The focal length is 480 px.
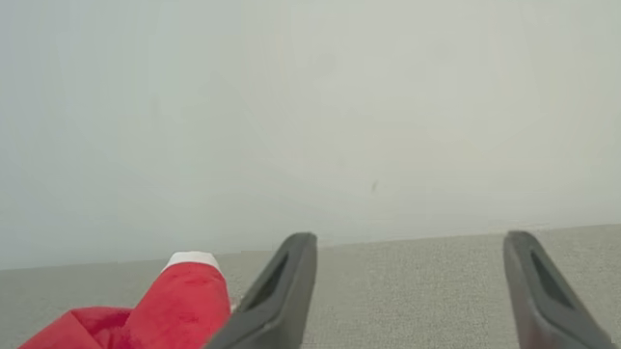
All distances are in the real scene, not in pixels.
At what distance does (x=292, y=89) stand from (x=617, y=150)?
42.4 cm

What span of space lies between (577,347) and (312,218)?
0.612 meters

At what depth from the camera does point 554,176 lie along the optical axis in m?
0.575

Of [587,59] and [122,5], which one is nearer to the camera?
[587,59]

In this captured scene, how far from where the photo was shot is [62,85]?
680mm

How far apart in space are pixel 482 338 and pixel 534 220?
1.120 feet

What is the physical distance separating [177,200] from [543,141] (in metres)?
0.501

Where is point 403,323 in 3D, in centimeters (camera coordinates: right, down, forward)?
(7.0, 11.5, 35.5)

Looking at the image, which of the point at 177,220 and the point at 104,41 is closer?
the point at 104,41

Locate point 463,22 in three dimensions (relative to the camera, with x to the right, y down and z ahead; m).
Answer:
(0.176, -0.178, 0.534)

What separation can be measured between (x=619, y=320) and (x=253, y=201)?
0.490m

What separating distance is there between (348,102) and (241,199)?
205 millimetres

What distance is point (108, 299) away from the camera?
48.2 cm

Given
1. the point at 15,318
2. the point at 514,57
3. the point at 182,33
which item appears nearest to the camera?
the point at 15,318

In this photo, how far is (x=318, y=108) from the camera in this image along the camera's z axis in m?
0.614

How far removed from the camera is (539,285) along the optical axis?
8.2 cm

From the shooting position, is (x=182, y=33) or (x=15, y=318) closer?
(x=15, y=318)

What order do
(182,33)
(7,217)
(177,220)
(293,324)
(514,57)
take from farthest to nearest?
1. (7,217)
2. (177,220)
3. (182,33)
4. (514,57)
5. (293,324)

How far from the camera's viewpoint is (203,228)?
2.359 feet

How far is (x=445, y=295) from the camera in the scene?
37.8 cm

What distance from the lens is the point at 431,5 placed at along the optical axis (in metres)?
0.537

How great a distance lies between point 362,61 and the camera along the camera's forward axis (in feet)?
1.902

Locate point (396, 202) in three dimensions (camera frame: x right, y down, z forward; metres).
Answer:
(0.116, 0.039, 0.640)
